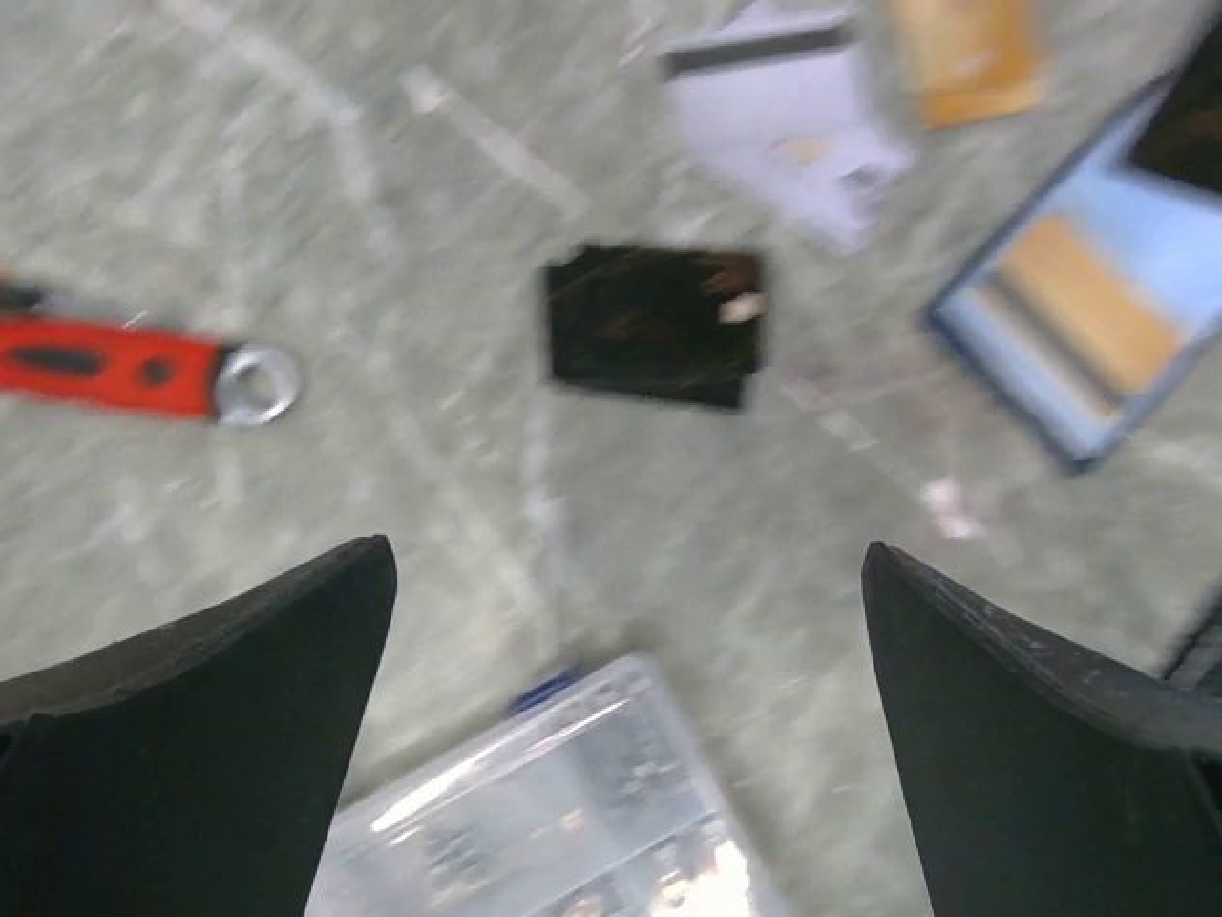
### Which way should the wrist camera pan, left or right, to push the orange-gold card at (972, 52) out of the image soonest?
left

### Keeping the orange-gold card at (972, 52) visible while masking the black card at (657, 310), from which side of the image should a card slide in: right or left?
left

